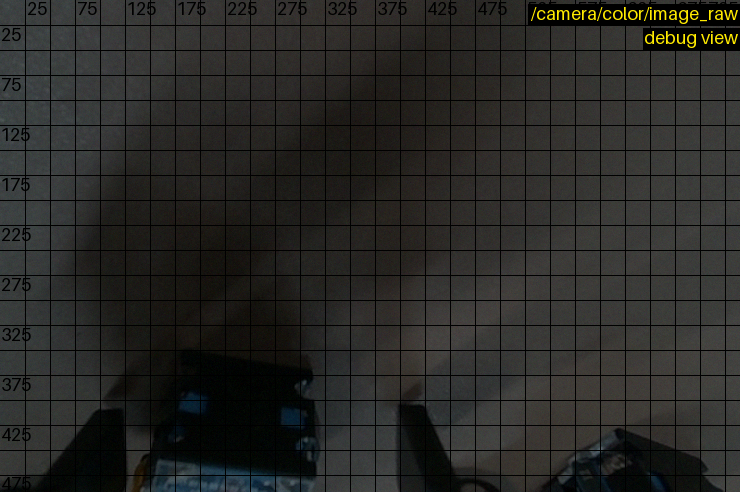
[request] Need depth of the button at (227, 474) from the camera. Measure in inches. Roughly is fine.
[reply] 5 inches
